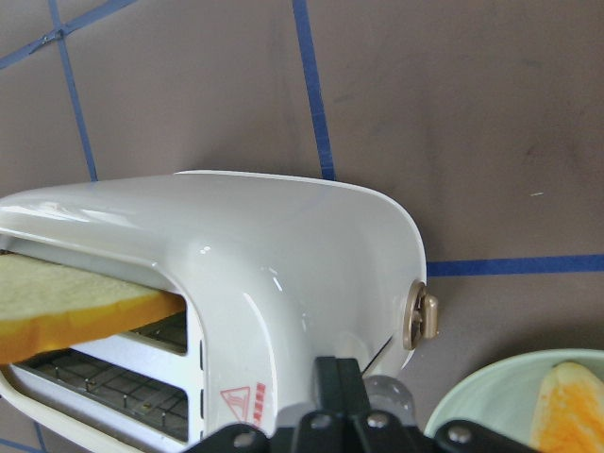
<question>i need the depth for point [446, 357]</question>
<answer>0.293 m</answer>
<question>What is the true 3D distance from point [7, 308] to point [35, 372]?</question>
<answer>0.119 m</answer>
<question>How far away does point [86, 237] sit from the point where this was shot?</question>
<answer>0.183 m</answer>
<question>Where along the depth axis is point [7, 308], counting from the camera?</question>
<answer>0.141 m</answer>
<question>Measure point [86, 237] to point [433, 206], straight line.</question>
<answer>0.196 m</answer>
